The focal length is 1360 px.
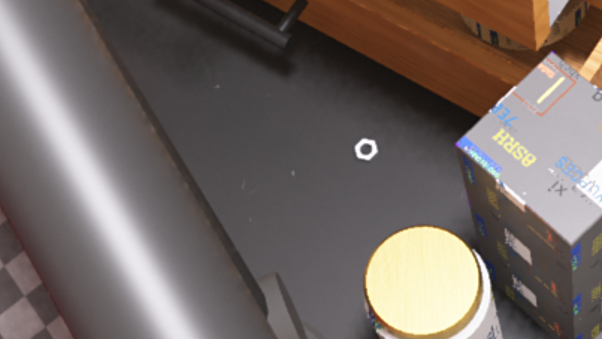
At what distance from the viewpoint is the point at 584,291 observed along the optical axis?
706mm

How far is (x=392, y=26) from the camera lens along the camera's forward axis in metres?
0.817

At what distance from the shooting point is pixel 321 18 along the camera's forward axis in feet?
2.899

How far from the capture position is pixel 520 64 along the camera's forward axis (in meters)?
0.801

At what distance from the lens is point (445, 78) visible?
0.839 meters

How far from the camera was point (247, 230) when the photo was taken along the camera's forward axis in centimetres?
88.4

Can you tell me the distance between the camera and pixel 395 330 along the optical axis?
68.6cm

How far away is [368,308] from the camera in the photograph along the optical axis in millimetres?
711

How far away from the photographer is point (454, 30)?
0.817 metres
